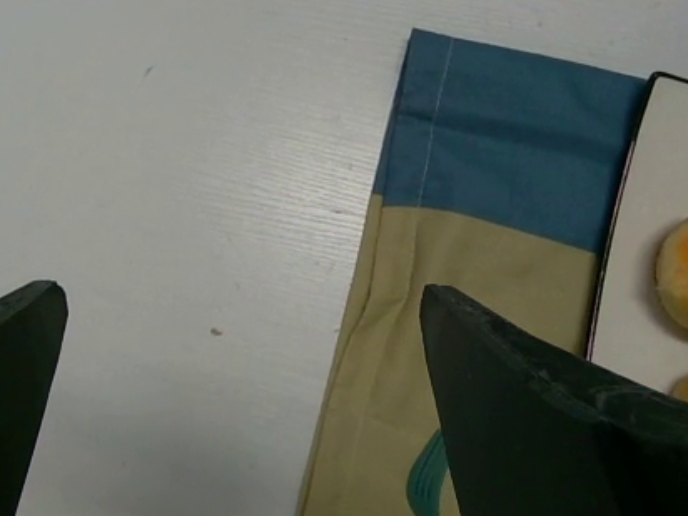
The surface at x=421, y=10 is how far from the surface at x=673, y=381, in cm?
Estimated: 25.9 cm.
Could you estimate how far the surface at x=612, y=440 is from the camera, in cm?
The surface at x=612, y=440 sits about 7.6 cm away.
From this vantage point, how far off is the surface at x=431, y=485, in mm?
The surface at x=431, y=485 sits about 381 mm away.
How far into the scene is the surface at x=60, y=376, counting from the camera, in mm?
Depth: 382 mm.
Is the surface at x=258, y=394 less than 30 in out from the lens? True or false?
True
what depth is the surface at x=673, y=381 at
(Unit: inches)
Looks like 15.1 in.
